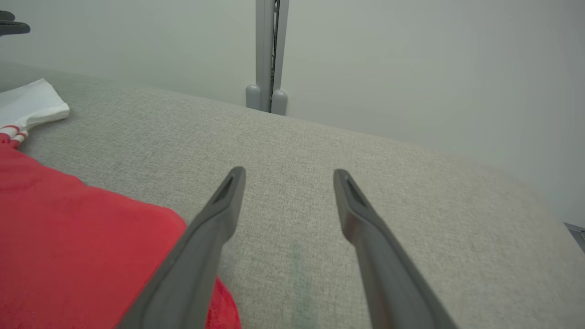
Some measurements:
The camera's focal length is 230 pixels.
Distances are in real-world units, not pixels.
Input: How much is the distance from the spot at pixel (x=526, y=103) to the spot at pixel (x=343, y=85)? Don't use digits.
Output: three hundred eighty-one millimetres
Input: As seen in the photo, which lies farther from the camera: the spot at pixel (x=403, y=283) or the spot at pixel (x=526, y=103)?
Output: the spot at pixel (x=526, y=103)
Input: Guess how far the spot at pixel (x=458, y=208) is from the lens. Don't use digits.
Output: two hundred eighteen millimetres
Input: From the camera, how far is the spot at pixel (x=332, y=276)? Don't use digits.
Output: one hundred fifty-five millimetres
Input: nearer the camera? the spot at pixel (x=385, y=268) or the spot at pixel (x=398, y=151)
Output: the spot at pixel (x=385, y=268)
Input: What distance is the spot at pixel (x=343, y=85) from the camera at? Don't use digits.
Output: five hundred ten millimetres
